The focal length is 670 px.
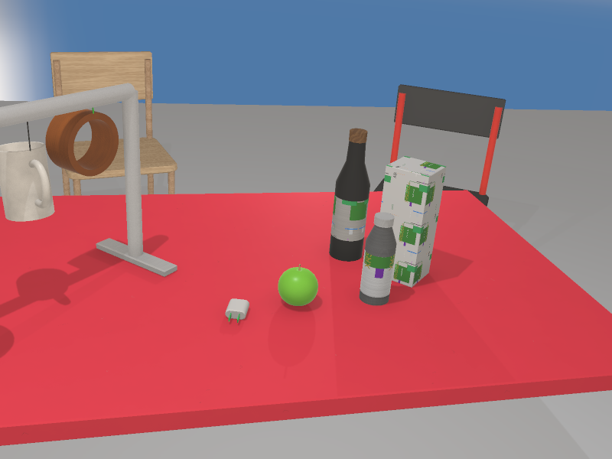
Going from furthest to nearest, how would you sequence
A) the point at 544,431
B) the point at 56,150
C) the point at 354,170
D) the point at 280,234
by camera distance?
the point at 544,431
the point at 280,234
the point at 354,170
the point at 56,150

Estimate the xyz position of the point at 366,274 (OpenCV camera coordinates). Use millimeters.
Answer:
(95, 70, 1045)

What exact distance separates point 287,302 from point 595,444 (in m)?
1.515

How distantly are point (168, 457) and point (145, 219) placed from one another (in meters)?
0.912

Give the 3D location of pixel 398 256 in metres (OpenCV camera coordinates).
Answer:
(0.153, 0.045, 1.116)

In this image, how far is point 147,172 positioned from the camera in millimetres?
2739

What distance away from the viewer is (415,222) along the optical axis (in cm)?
107.7

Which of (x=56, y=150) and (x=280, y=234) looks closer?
(x=56, y=150)

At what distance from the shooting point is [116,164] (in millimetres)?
2739

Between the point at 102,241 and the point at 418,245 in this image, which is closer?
the point at 418,245

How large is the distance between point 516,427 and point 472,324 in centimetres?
127.8

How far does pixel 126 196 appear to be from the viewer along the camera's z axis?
1084mm

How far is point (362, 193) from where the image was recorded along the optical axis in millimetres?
1144

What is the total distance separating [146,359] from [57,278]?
10.71 inches

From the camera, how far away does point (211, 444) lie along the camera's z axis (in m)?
1.966

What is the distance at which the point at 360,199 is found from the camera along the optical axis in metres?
1.147

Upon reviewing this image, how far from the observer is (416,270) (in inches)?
43.90
